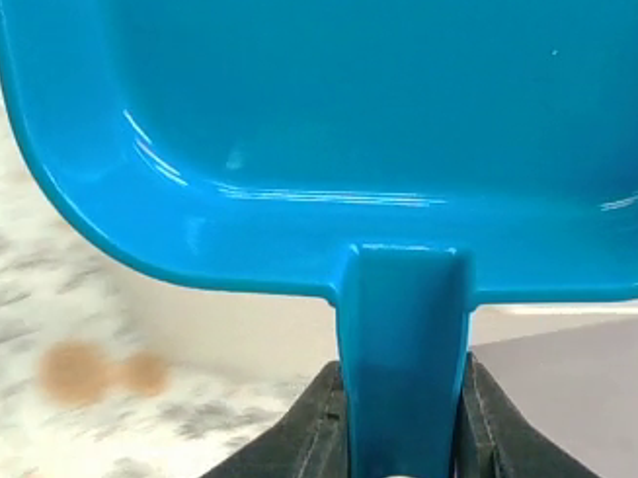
From this vantage point, how far off is the pan at [432, 18]?
Answer: 12.6cm
Give me the range from the camera to pixel [621, 47].
Answer: 12.2cm
Say the depth of pixel [67, 322].
Answer: 46.0cm
How far from the camera would you say pixel [539, 147] is?
Answer: 13.0cm
Tell me the distance from the camera to pixel [516, 436].
Answer: 10.0cm
